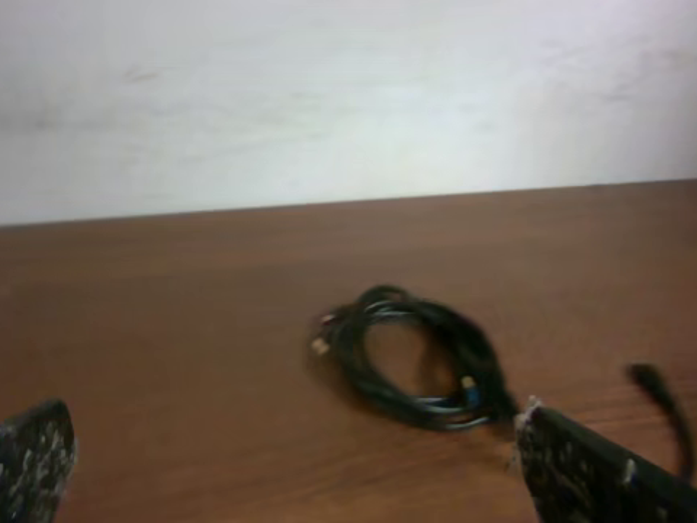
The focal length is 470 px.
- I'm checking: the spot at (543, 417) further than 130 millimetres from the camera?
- No.
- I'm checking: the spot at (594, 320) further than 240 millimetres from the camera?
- Yes.
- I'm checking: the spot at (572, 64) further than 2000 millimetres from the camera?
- No.
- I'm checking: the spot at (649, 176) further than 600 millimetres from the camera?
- Yes.
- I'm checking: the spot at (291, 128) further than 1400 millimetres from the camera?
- No.
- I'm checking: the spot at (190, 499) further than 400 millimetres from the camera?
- No.
